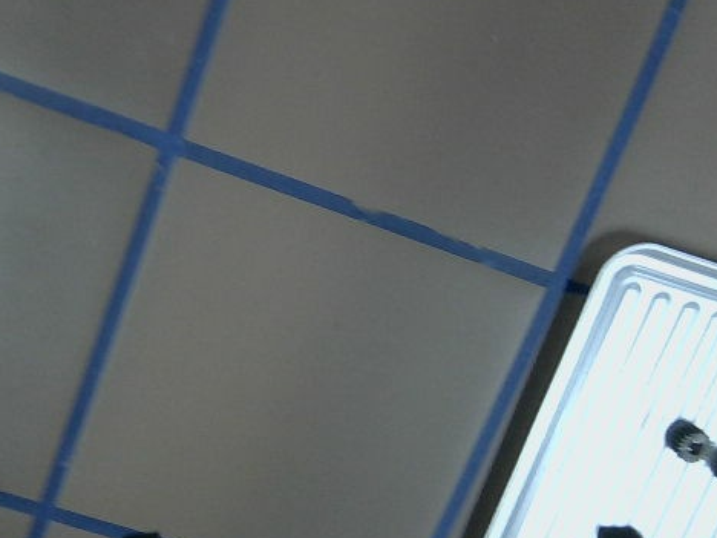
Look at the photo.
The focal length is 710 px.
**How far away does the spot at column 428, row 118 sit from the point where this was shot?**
about 400 mm

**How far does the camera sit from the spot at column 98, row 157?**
about 386 mm

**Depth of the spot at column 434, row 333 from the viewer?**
about 426 mm

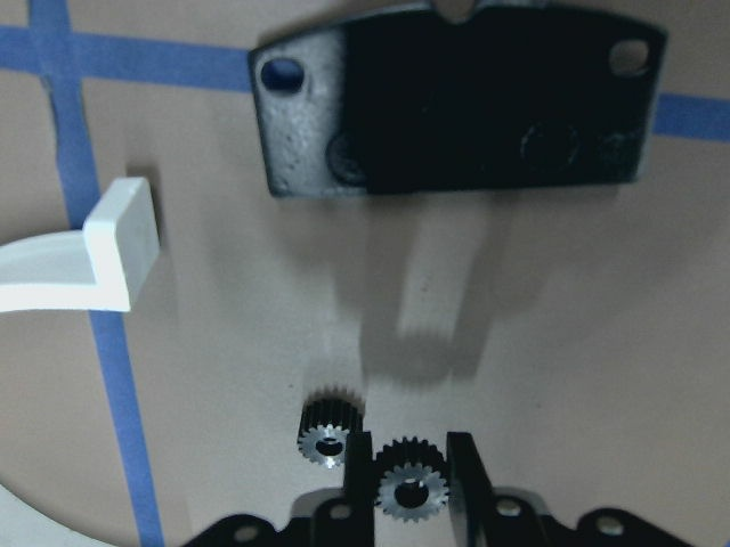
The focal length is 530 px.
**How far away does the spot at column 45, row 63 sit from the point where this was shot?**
about 120 mm

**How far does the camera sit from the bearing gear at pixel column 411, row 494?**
about 136 mm

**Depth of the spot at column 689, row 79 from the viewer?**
about 120 mm

